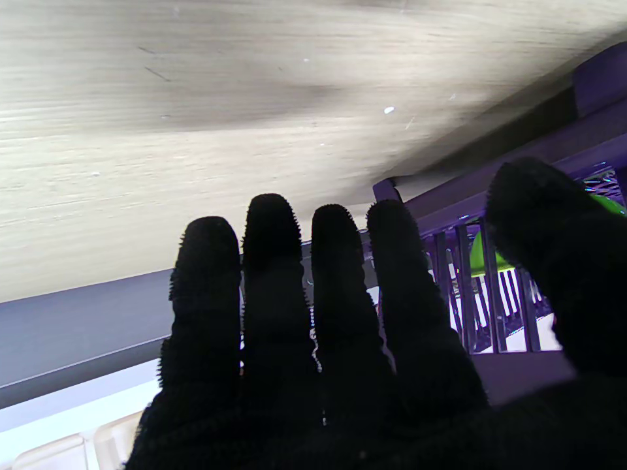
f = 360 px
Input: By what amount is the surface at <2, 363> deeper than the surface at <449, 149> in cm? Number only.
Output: 18.8
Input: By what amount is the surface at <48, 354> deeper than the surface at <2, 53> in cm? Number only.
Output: 38.9
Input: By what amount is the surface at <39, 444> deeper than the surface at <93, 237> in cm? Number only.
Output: 17.1
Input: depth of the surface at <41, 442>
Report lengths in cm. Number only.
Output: 45.4
